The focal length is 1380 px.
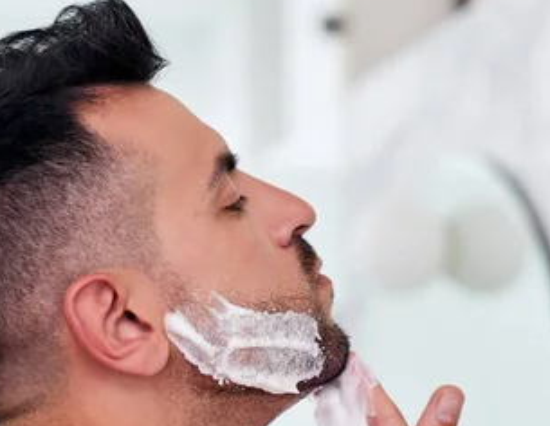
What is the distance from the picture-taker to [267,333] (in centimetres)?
102

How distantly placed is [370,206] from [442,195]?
37 centimetres

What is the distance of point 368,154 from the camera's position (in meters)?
2.40

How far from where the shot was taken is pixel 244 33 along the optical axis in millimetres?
2843

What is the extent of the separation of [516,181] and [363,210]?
2.14ft

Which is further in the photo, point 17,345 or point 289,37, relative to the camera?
point 289,37

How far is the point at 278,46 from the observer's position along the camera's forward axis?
286 centimetres

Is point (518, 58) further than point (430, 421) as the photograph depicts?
Yes

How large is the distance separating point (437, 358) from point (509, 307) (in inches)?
10.4

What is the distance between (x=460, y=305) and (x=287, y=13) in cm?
108

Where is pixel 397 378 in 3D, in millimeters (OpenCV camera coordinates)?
(191, 257, 2147)

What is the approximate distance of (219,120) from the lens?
2811mm

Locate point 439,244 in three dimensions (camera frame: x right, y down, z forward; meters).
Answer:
(0.24, 0.05, 1.98)

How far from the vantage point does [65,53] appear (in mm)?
1039

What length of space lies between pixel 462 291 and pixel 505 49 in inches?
13.2

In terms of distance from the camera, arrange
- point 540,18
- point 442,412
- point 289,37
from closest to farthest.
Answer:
point 442,412, point 540,18, point 289,37

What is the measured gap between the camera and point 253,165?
264 centimetres

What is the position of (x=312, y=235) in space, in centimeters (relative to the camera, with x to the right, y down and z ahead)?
(7, 4, 257)

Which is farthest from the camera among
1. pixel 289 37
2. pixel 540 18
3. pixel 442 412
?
pixel 289 37

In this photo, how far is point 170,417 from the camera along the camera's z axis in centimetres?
102

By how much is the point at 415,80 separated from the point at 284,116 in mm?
711

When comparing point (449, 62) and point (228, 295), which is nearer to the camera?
point (228, 295)

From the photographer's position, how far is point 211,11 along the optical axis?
2.85 metres
